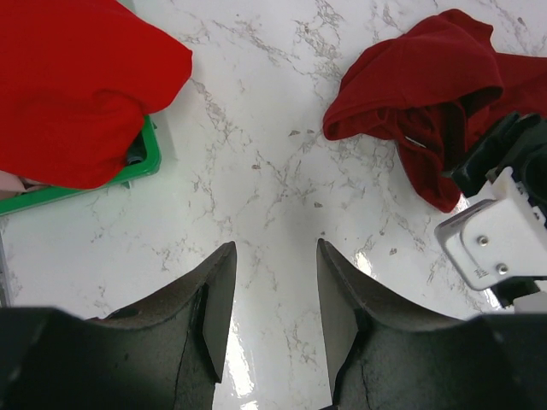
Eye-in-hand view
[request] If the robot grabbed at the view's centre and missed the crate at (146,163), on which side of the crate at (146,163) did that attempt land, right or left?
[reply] right
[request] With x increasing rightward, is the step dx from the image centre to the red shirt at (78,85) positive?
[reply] no
